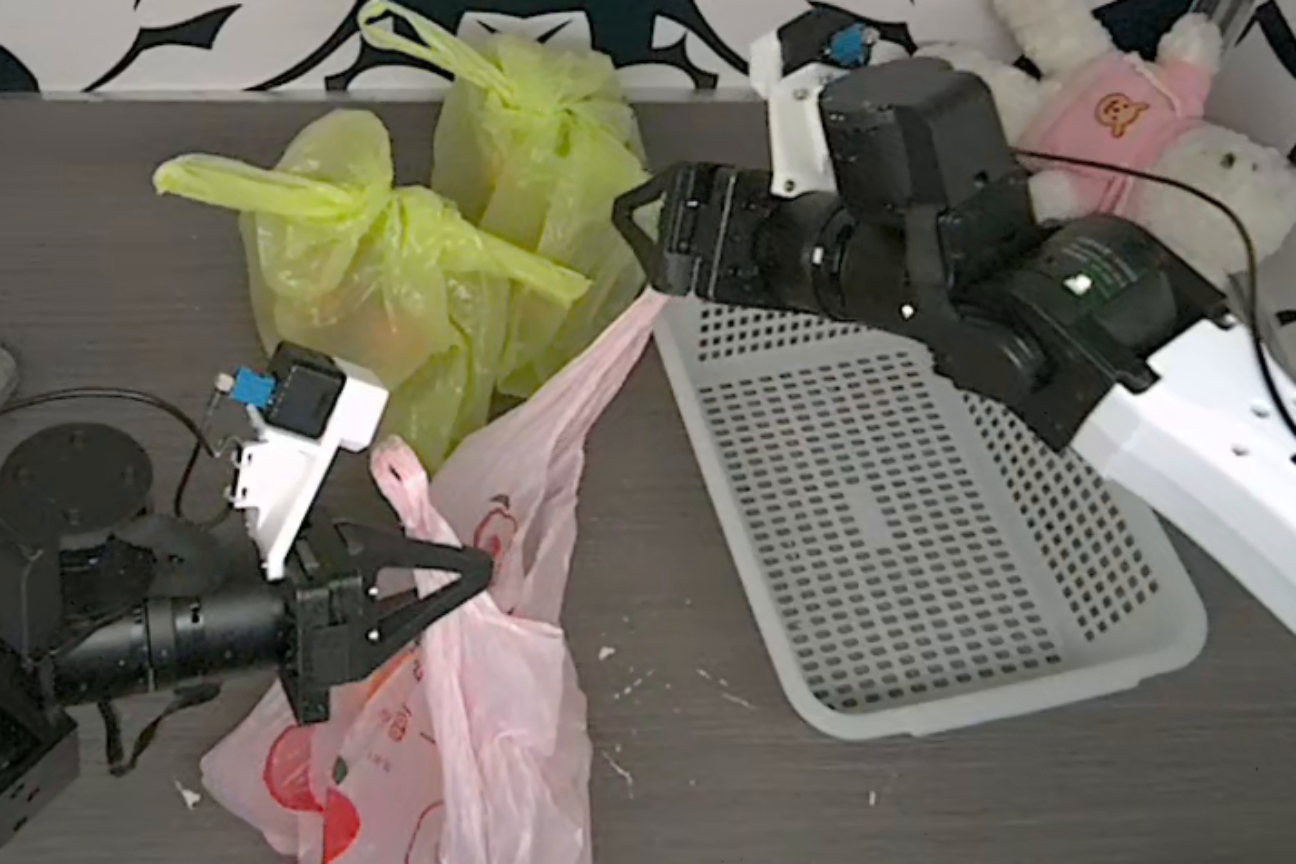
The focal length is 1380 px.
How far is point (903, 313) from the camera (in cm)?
58.5
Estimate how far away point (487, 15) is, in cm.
122.0
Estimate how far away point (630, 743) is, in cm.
87.3
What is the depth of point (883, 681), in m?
0.89
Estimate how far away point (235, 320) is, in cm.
105.0
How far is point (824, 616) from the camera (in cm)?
92.1
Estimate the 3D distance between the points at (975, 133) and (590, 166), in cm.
43.5
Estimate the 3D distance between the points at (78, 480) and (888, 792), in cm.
58.5
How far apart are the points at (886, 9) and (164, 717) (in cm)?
88.8
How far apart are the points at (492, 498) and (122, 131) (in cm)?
58.5
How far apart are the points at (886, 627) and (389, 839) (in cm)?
37.7
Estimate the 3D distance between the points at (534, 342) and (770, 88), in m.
0.35
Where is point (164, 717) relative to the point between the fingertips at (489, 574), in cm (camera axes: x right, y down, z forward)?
-14.5, 6.0, -1.7
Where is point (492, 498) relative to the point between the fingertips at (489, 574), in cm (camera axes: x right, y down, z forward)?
0.5, 0.0, 18.4
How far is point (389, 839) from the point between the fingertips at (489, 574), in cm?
18.7
